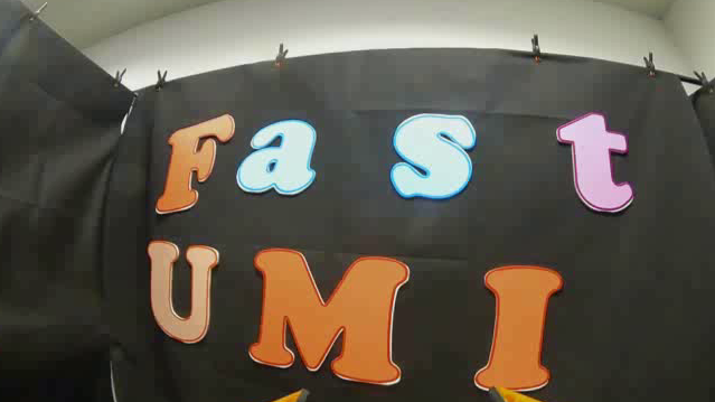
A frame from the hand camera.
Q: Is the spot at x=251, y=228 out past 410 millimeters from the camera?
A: yes
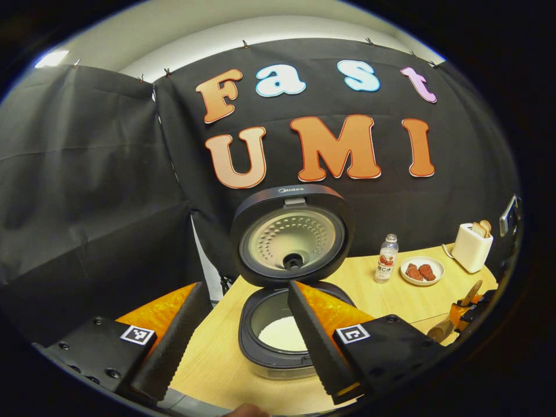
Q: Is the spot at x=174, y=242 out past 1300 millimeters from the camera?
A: no
